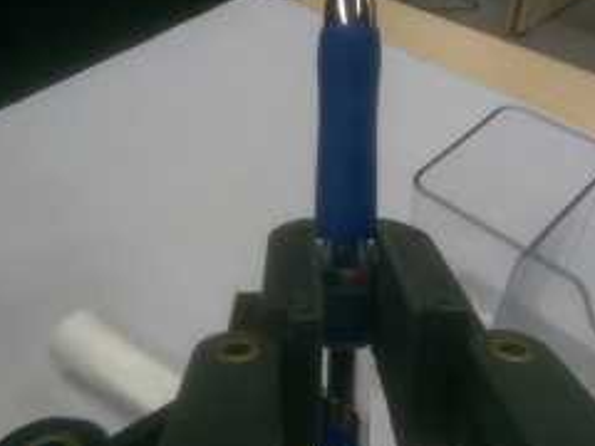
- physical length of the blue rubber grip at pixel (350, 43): 3.3 cm.
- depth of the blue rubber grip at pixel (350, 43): 8.2 cm.
